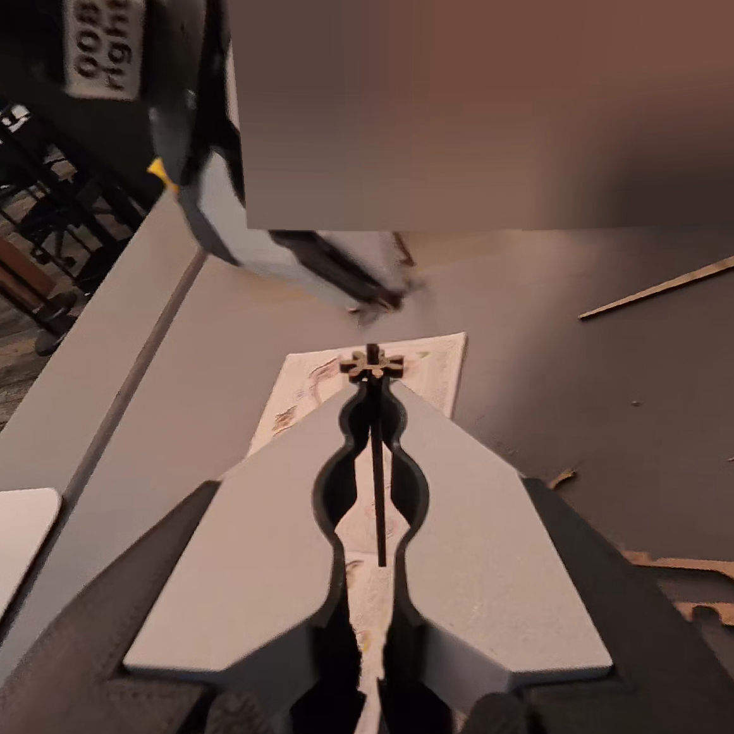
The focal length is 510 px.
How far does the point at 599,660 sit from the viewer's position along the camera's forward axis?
0.060 m

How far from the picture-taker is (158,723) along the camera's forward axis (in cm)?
5.5

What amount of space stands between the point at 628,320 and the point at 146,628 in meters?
0.293

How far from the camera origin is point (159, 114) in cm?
22.8

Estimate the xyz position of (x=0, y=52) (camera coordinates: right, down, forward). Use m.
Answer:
(-0.121, -0.101, 0.187)

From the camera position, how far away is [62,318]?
2523 millimetres

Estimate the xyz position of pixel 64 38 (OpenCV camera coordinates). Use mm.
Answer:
(-106, -113, 199)

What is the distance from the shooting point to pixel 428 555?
0.077 meters

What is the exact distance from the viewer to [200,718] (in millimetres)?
56

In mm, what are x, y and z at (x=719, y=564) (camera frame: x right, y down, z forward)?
(137, 78, 185)

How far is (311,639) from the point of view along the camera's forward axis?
0.065 metres

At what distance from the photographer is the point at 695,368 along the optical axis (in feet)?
0.831

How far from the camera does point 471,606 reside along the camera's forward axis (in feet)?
0.222
